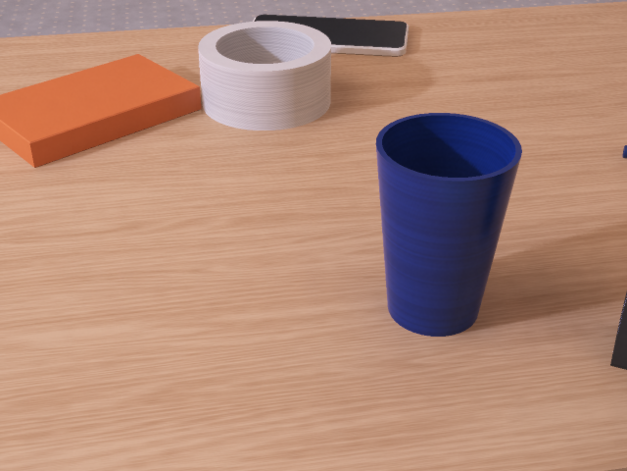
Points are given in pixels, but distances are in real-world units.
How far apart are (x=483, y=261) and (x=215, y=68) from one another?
0.298 metres

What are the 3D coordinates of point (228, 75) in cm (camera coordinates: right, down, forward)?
(-6.2, -11.8, 66.5)

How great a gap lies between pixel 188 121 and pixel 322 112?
0.104 metres

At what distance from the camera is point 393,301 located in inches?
19.15

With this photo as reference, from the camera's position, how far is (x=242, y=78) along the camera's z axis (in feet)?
2.171

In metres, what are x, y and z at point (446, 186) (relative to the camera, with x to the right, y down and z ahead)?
(0.062, -0.023, 0.420)

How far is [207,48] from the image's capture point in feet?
2.269

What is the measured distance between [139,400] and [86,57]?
0.445m

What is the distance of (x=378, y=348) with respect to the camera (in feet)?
1.558

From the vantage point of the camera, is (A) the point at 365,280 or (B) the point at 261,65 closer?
(A) the point at 365,280

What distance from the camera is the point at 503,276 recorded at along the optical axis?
20.82 inches

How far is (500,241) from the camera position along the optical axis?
1.833ft

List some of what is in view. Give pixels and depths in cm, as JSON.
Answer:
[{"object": "cup", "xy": [442, 215], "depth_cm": 43.1}]

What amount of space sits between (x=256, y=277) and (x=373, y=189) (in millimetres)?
124

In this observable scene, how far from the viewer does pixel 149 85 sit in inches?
27.59

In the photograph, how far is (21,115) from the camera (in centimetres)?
65.7

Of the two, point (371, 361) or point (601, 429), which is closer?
point (601, 429)

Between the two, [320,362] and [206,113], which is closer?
[320,362]
